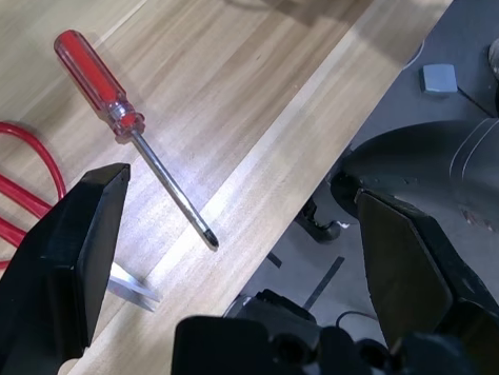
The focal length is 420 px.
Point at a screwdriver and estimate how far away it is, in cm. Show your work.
Pixel: (106, 95)
Edges: (61, 35), (217, 247)
Span in pixels = sqrt((217 - 61)^2 + (247 - 35)^2) = 263 px
True span ≈ 17.7 cm
Distance from the camera = focal length * true span / span in pixels = 420 * 17.7 / 263 = 28.3 cm
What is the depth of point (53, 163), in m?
0.28
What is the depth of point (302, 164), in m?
0.29
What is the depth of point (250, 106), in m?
0.30
